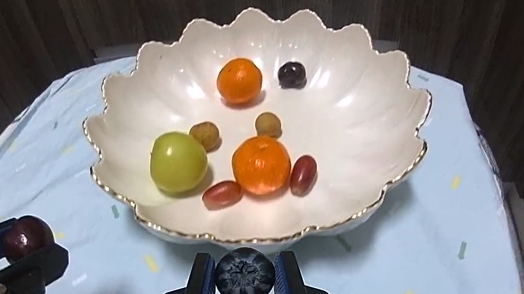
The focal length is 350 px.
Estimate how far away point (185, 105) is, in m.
0.354
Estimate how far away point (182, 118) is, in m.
0.347
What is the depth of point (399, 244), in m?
0.231
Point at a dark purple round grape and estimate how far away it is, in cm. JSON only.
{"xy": [243, 275], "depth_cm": 11.5}
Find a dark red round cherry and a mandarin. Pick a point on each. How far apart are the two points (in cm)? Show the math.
Dark red round cherry: at (29, 235), depth ≈ 14.1 cm
Mandarin: at (261, 164), depth ≈ 25.1 cm
Offset in the image plane ≈ 12.2 cm
Depth offset = 25.1 − 14.1 = 11.0 cm
Straight-line distance = √(offset in the image plane² + depth offset²) = √(12.2² + 11.0²) = 16.4 cm
